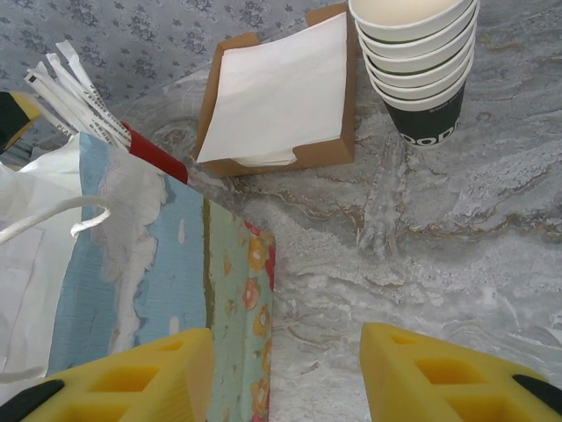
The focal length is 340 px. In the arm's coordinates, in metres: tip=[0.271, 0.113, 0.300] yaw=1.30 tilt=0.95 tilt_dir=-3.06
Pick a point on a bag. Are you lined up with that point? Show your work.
Bag: pixel (141, 290)
Going straight down, the gripper lands at: (415, 357)
Error right in the image ~ -0.141 m
Error up in the image ~ 0.042 m
Image right, in the arm's axes = (cos(yaw), sin(yaw)) = (cos(1.30), sin(1.30)) = (0.267, 0.964)
Image up, in the arm's axes = (-sin(yaw), cos(yaw)) = (-0.964, 0.267)
Move = error right * image right + error up * image up = -0.141 * (0.267, 0.964) + 0.042 * (-0.964, 0.267) = (-0.078, -0.125) m
Goal = tip + move = (0.271, 0.113) + (-0.078, -0.125) = (0.193, -0.012) m
Length of the move = sqrt((-0.078)**2 + (-0.125)**2) = 0.147 m
Lined up (within 0.02 m)? 0.147 >= 0.02, so no
